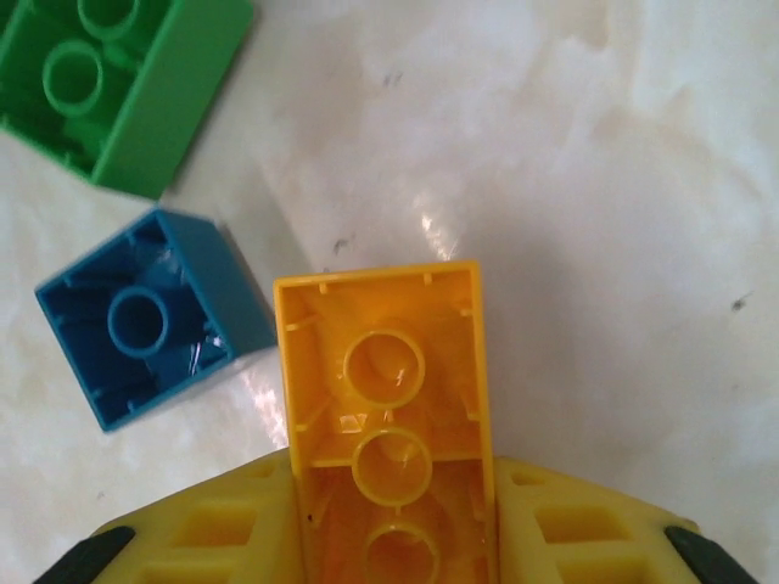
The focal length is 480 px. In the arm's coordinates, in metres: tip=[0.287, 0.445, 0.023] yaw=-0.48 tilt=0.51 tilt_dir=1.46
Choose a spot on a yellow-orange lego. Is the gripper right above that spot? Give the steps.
Yellow-orange lego: at (387, 389)
Spot straight below the gripper: (392, 477)
Offset right in the image ≈ 0.001 m
Offset up in the image ≈ 0.020 m
Image right, in the arm's axes = (cos(yaw), sin(yaw)) = (cos(-0.48), sin(-0.48)) = (0.887, -0.462)
Image up, in the arm's axes = (-sin(yaw), cos(yaw)) = (0.462, 0.887)
Move = offset right * image right + offset up * image up = 0.001 * (0.887, -0.462) + 0.020 * (0.462, 0.887) = (0.010, 0.017) m
Target = tip + move = (0.287, 0.445) + (0.010, 0.017) = (0.297, 0.462) m
Length of the move = sqrt(0.010^2 + 0.017^2) = 0.01972 m
Lined up (within 0.02 m)? 0.01972 < 0.02, so yes
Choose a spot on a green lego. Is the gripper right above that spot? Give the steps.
Green lego: at (116, 85)
Spot straight below the gripper: (392, 477)
Offset right in the image ≈ -0.053 m
Offset up in the image ≈ 0.078 m
Image right, in the arm's axes = (cos(yaw), sin(yaw)) = (cos(-0.48), sin(-0.48)) = (0.887, -0.462)
Image up, in the arm's axes = (-sin(yaw), cos(yaw)) = (0.462, 0.887)
Move = offset right * image right + offset up * image up = -0.053 * (0.887, -0.462) + 0.078 * (0.462, 0.887) = (-0.011, 0.094) m
Target = tip + move = (0.287, 0.445) + (-0.011, 0.094) = (0.276, 0.539) m
Length of the move = sqrt((-0.011)^2 + 0.094^2) = 0.095 m
Lined up (within 0.02 m)? 0.095 >= 0.02, so no
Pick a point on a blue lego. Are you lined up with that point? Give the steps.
Blue lego: at (146, 316)
Spot straight below the gripper: (392, 477)
Offset right in the image ≈ -0.051 m
Offset up in the image ≈ 0.032 m
Image right, in the arm's axes = (cos(yaw), sin(yaw)) = (cos(-0.48), sin(-0.48)) = (0.887, -0.462)
Image up, in the arm's axes = (-sin(yaw), cos(yaw)) = (0.462, 0.887)
Move = offset right * image right + offset up * image up = -0.051 * (0.887, -0.462) + 0.032 * (0.462, 0.887) = (-0.030, 0.052) m
Target = tip + move = (0.287, 0.445) + (-0.030, 0.052) = (0.257, 0.497) m
Length of the move = sqrt((-0.030)^2 + 0.052^2) = 0.060 m
Lined up (within 0.02 m)? 0.060 >= 0.02, so no
